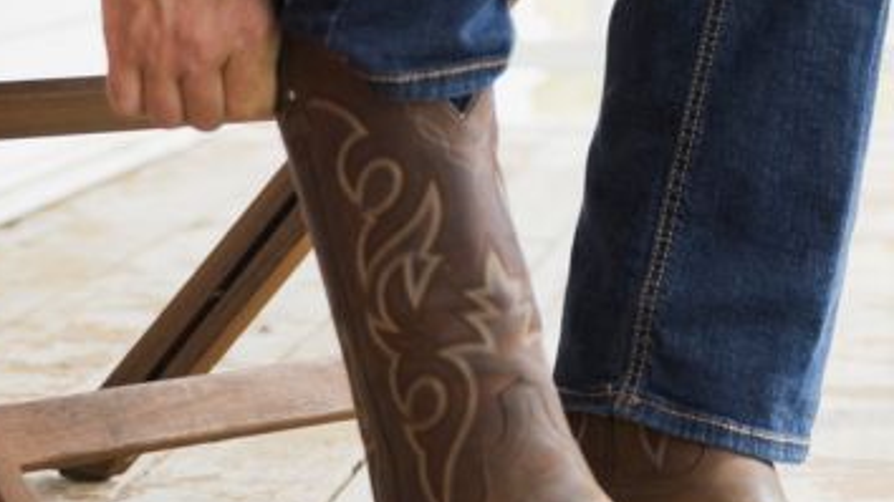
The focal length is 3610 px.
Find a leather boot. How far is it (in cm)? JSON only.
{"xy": [486, 432], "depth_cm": 185.6}
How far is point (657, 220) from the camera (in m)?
2.020
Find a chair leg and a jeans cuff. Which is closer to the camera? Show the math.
Chair leg: at (215, 301), depth ~ 250.5 cm
Jeans cuff: at (690, 425), depth ~ 200.8 cm
Compare the depths: 200.8 < 250.5
Answer: jeans cuff
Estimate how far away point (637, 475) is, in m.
2.023
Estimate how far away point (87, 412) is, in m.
2.222
